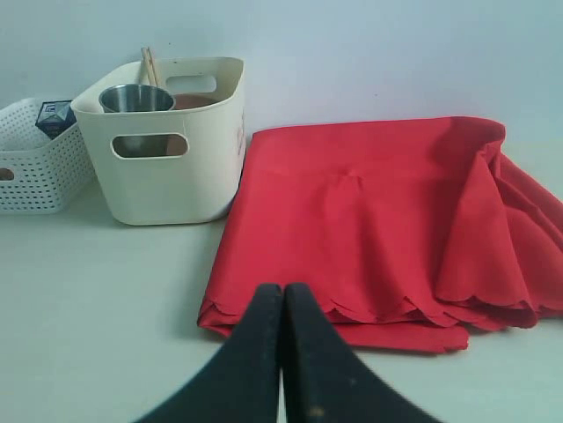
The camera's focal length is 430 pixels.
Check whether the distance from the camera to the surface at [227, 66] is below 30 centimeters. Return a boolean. false
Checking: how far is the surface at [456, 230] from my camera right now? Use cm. Roughly 42.6 centimeters from the viewpoint.
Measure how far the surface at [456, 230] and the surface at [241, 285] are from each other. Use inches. Best guess: 8.5 inches.
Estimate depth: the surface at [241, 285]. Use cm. Depth: 37.8 centimeters.
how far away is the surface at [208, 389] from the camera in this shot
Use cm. Looks like 6.9 centimeters.
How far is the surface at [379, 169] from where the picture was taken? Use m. It's about 0.577 meters away.
